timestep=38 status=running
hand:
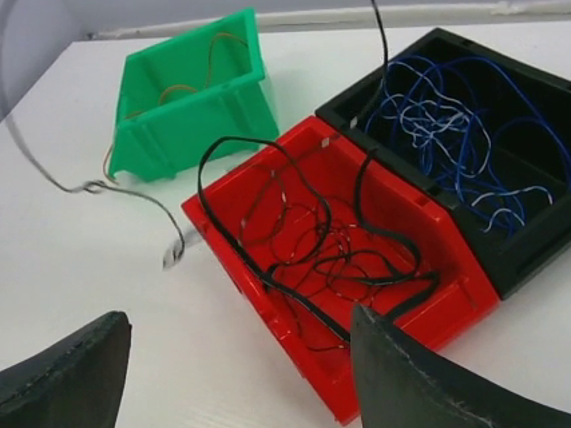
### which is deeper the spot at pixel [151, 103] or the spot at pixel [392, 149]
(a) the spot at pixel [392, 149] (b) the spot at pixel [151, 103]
b

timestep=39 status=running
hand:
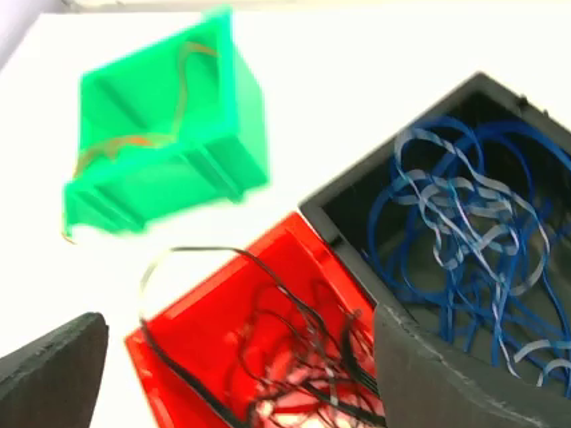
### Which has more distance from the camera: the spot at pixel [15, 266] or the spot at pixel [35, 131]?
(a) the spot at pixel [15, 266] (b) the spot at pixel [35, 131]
b

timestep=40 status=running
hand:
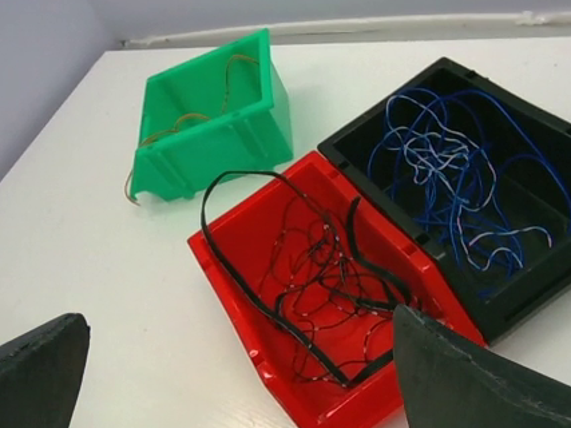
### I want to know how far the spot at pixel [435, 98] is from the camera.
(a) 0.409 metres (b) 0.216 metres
a

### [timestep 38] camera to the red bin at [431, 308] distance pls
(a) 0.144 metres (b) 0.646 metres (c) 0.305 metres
c

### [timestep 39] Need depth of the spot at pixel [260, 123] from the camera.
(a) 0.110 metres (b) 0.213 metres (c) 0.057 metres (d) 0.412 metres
d

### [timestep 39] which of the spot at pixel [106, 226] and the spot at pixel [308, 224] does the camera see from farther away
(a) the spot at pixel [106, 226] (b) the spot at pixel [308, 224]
a

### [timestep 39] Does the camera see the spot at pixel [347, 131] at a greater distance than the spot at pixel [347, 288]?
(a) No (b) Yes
b

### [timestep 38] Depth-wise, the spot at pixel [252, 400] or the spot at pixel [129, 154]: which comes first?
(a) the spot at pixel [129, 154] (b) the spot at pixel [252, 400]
b

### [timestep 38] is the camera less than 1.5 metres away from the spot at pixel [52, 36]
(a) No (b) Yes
b

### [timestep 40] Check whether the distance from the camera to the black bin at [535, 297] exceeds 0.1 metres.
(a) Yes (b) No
a

